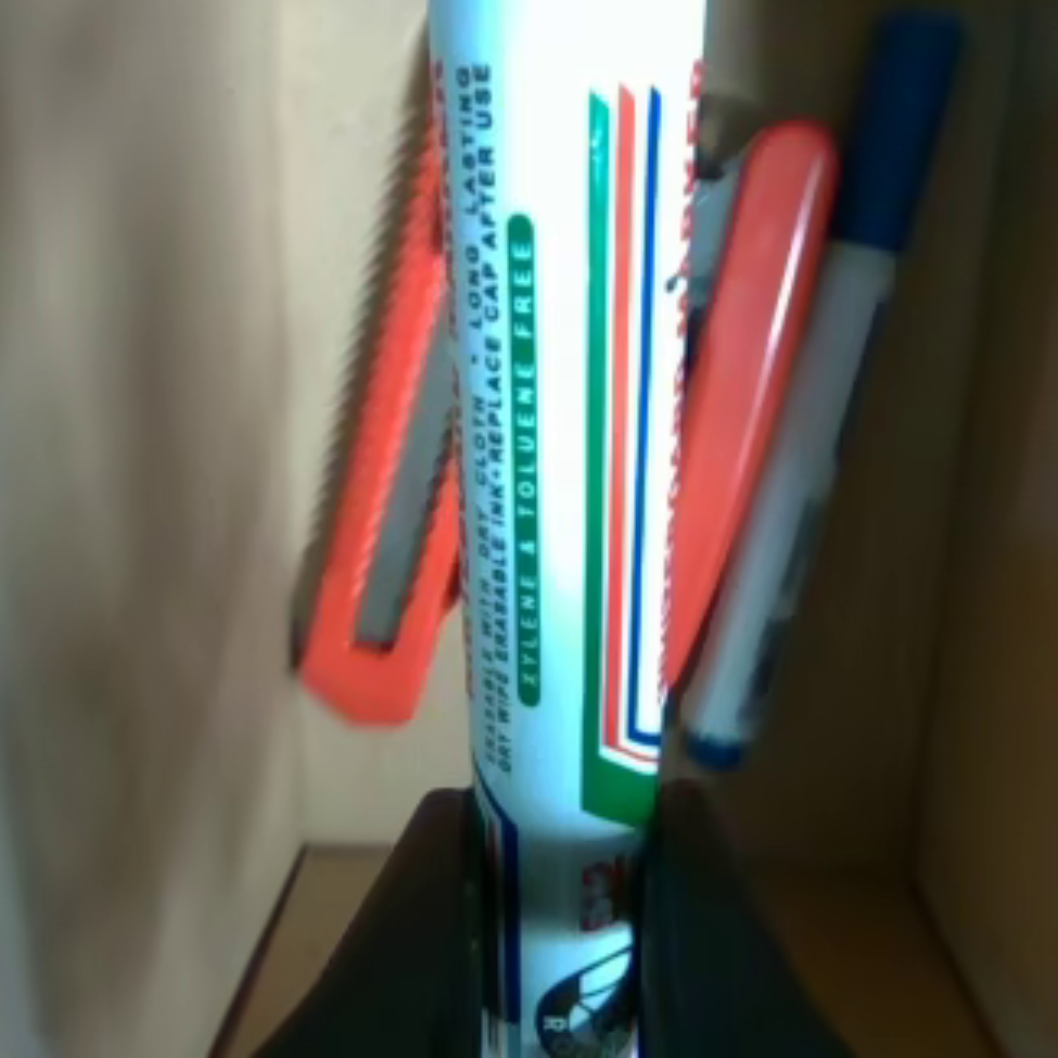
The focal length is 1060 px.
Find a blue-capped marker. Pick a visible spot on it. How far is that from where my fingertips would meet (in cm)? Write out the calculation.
Where the fingertips would meet: pixel (525, 848), depth ≈ 9.5 cm
Blue-capped marker: pixel (903, 102), depth ≈ 17.4 cm
Forward = object depth - fingertip depth = 17.4 - 9.5 = 7.9 cm
Right of the fingertips ≈ 6.2 cm
Down from the fingertips ≈ -9.5 cm
Straight-line distance = √(forward² + right² + down²) = √(7.9² + 6.2² + (-9.5)²) = 13.8 cm
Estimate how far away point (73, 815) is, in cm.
13.0
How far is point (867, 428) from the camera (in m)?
0.198
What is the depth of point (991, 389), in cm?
18.7
